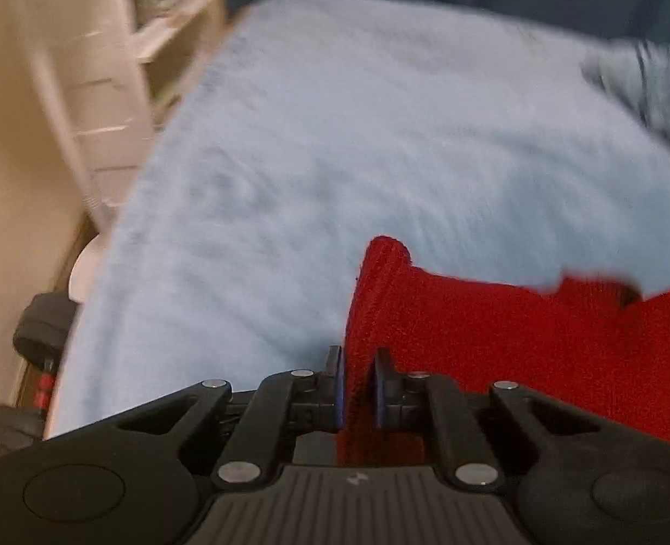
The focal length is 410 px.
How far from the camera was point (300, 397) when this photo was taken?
0.329 feet

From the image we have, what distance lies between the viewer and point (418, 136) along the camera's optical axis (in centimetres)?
49.4

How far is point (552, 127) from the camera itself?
543mm

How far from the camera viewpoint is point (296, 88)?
1.858ft

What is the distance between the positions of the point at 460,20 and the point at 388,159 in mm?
684

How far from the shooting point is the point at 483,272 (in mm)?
356

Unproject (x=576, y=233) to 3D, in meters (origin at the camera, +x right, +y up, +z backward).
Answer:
(0.273, 0.043, -0.400)

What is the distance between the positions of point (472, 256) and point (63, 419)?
0.389m

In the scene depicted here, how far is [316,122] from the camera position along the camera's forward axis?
505 millimetres

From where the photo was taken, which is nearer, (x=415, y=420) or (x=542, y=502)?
(x=542, y=502)

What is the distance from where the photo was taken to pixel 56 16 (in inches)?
20.40

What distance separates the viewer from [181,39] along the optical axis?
87.6 centimetres

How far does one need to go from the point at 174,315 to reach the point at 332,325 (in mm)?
132

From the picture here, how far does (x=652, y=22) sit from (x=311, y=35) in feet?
3.585

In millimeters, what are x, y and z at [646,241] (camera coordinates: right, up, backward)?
(387, 35, -396)

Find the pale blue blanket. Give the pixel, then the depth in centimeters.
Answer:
(400, 136), 49.2 centimeters

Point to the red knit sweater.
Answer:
(617, 354)

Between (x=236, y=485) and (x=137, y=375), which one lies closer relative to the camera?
(x=236, y=485)

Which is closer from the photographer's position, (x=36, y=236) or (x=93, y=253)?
(x=36, y=236)
